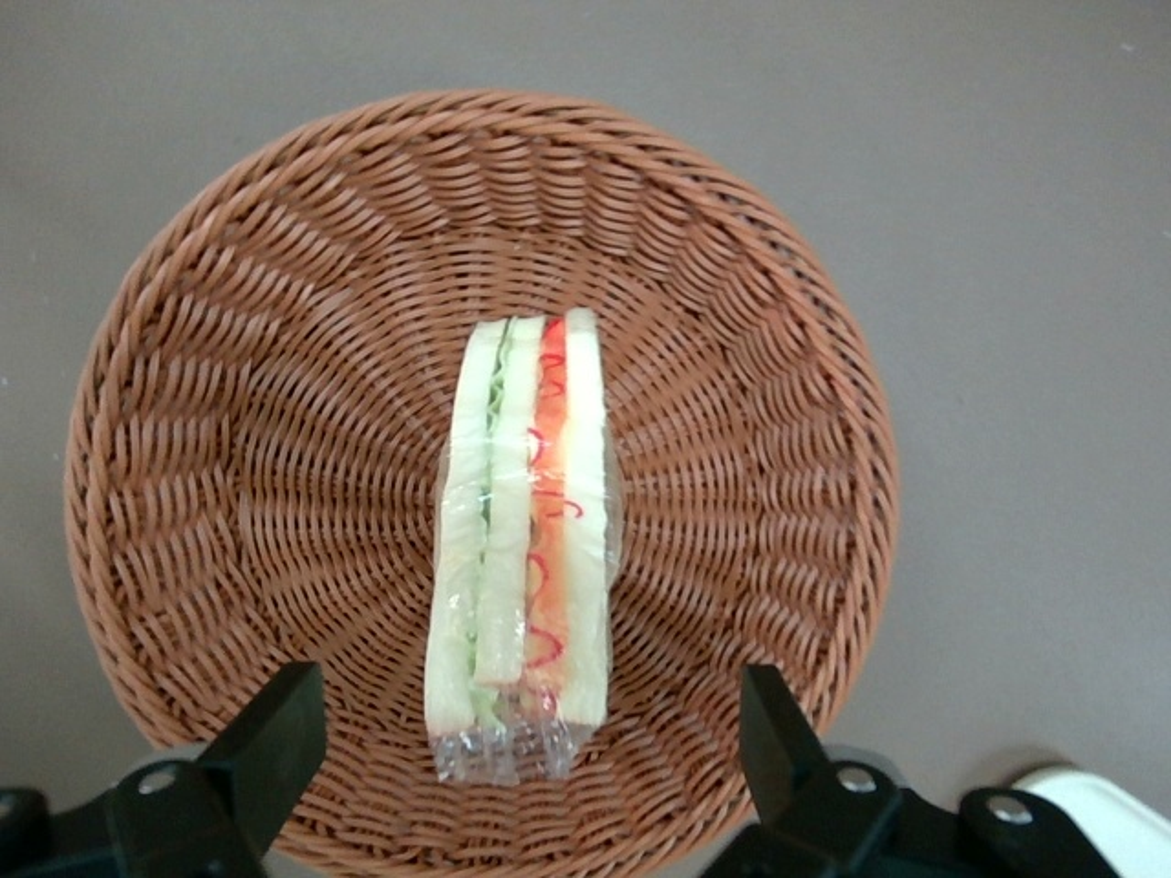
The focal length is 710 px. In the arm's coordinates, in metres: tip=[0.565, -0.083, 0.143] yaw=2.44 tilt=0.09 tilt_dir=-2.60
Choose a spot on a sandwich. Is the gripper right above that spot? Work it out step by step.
Sandwich: at (526, 549)
Where the gripper would land: (541, 642)
Error right in the picture ≈ -0.005 m
Error up in the picture ≈ 0.020 m
Picture right, in the arm's axes = (cos(yaw), sin(yaw)) = (cos(2.44), sin(2.44)) = (-0.764, 0.645)
Picture up, in the arm's axes = (-sin(yaw), cos(yaw)) = (-0.645, -0.764)
Move = error right * picture right + error up * picture up = -0.005 * (-0.764, 0.645) + 0.020 * (-0.645, -0.764) = (-0.009, -0.019) m
New position = tip + move = (0.565, -0.083) + (-0.009, -0.019) = (0.556, -0.102) m
Length of the move = sqrt((-0.009)^2 + (-0.019)^2) = 0.021 m
Lined up (within 0.02 m)? 0.021 >= 0.02, so no
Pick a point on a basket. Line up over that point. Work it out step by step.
Basket: at (240, 366)
Where the gripper would land: (541, 642)
Error right in the picture ≈ -0.122 m
Error up in the picture ≈ 0.076 m
Picture right, in the arm's axes = (cos(yaw), sin(yaw)) = (cos(2.44), sin(2.44)) = (-0.764, 0.645)
Picture up, in the arm's axes = (-sin(yaw), cos(yaw)) = (-0.645, -0.764)
Move = error right * picture right + error up * picture up = -0.122 * (-0.764, 0.645) + 0.076 * (-0.645, -0.764) = (0.044, -0.137) m
New position = tip + move = (0.565, -0.083) + (0.044, -0.137) = (0.609, -0.220) m
Length of the move = sqrt(0.044^2 + (-0.137)^2) = 0.144 m
Lined up already (within 0.02 m)? 0.144 >= 0.02, so no
